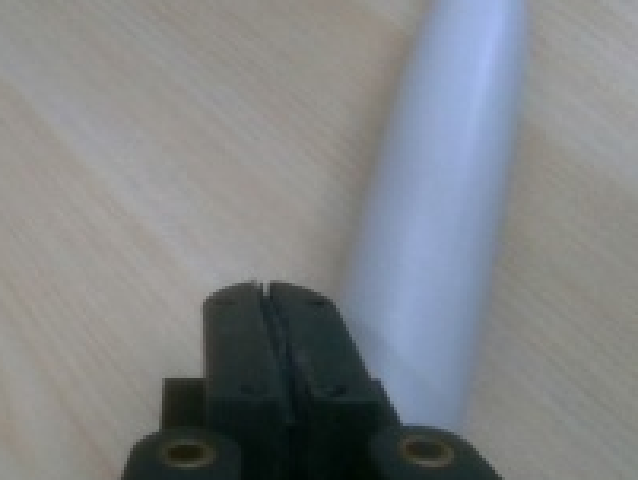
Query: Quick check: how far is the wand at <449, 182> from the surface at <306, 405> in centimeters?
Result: 7.8 centimeters
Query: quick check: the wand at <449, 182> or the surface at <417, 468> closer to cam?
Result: the surface at <417, 468>
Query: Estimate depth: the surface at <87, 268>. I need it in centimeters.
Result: 13.9 centimeters
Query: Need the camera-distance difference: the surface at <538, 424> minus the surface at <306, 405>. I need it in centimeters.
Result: 5.7 centimeters
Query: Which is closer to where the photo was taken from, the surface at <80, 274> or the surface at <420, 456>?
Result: the surface at <420, 456>
